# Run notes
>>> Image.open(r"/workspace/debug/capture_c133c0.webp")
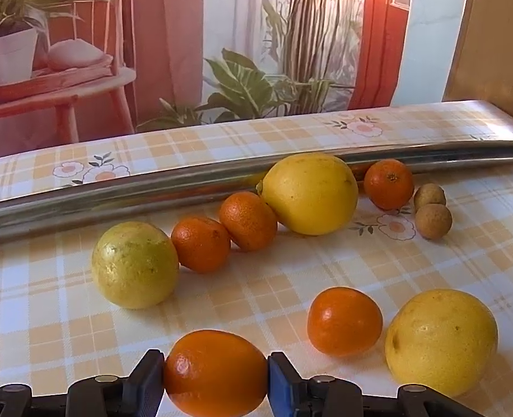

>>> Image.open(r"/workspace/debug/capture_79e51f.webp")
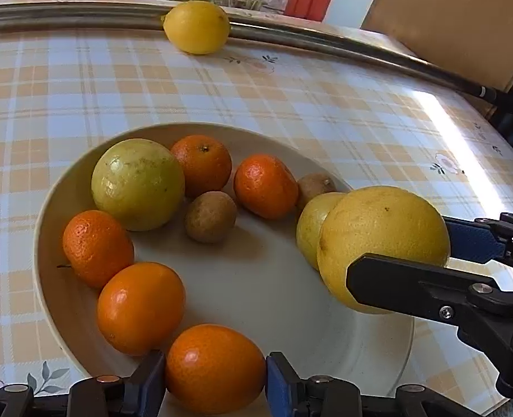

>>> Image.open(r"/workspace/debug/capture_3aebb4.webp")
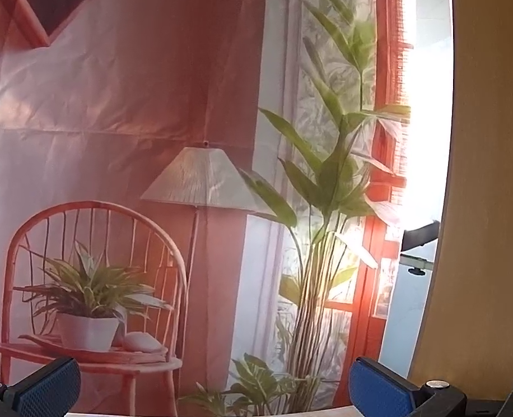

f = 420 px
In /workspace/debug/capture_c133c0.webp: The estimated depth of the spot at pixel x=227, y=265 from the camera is 25.6 centimeters.
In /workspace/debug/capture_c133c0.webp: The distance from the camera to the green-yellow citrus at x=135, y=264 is 20.4 centimeters.
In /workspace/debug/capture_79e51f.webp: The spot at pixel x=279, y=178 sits 23.9 centimeters from the camera.
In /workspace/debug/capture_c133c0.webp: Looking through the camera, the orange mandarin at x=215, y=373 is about 12.9 centimeters away.
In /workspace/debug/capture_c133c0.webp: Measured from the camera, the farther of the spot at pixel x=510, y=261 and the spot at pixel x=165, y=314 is the spot at pixel x=510, y=261.
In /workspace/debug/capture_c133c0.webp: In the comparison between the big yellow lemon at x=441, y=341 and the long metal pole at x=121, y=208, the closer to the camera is the big yellow lemon.
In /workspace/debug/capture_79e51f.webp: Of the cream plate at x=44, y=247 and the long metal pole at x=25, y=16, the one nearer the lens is the cream plate.
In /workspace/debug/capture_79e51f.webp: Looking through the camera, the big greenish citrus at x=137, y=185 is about 19.4 centimeters away.
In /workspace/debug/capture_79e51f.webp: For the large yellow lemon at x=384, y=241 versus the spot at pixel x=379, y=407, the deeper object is the large yellow lemon at x=384, y=241.
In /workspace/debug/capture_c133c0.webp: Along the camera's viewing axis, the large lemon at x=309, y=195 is 25.5 centimeters out.
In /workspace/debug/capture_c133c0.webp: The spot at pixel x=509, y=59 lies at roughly 57.4 centimeters from the camera.
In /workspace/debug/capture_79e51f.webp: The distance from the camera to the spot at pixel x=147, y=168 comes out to 19.6 centimeters.
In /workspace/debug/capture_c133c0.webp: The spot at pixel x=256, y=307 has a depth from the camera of 23.1 centimeters.
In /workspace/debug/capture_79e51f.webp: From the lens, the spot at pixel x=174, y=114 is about 31.1 centimeters away.
